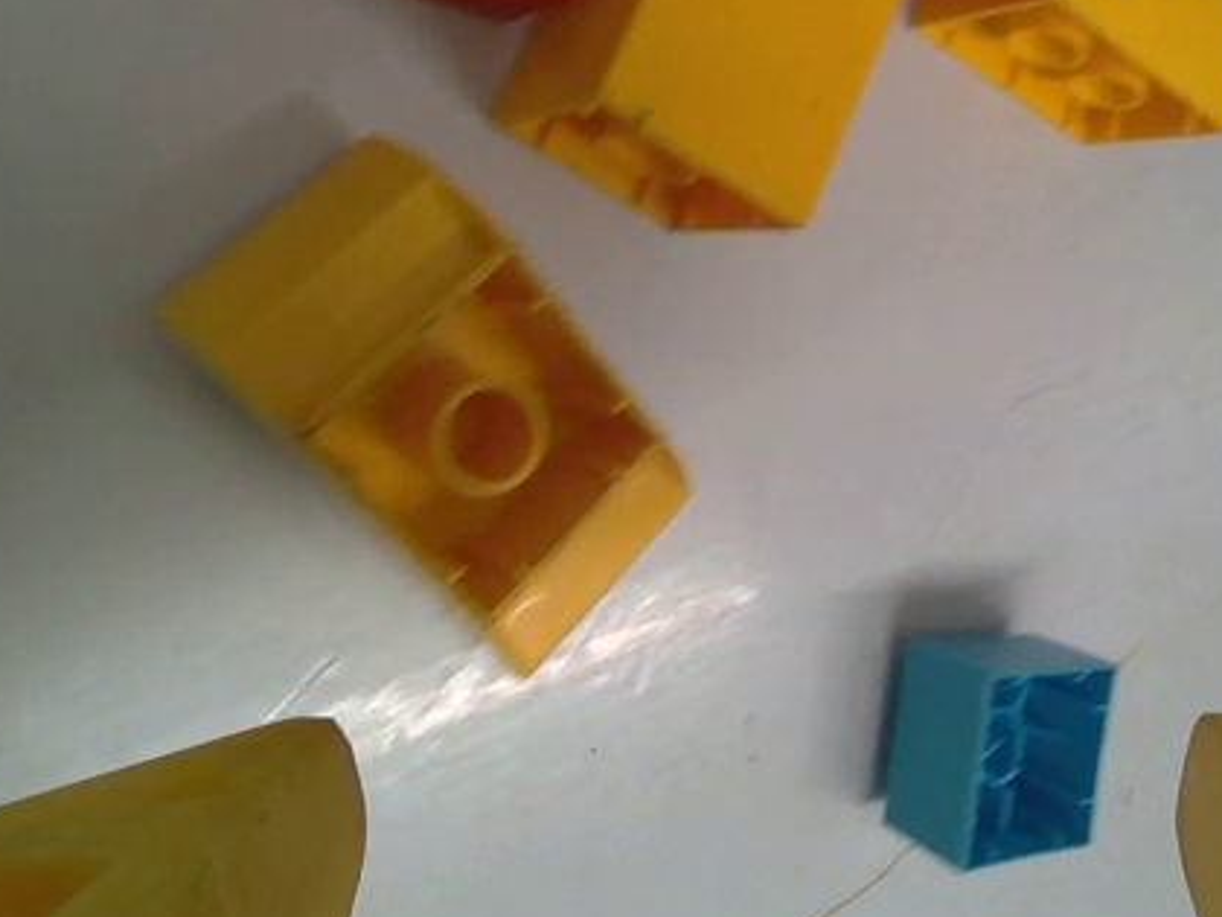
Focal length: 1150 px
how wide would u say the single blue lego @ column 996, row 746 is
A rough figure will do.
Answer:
It's about 0.04 meters across.
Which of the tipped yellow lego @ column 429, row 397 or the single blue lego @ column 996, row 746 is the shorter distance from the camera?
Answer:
The tipped yellow lego sits closer.
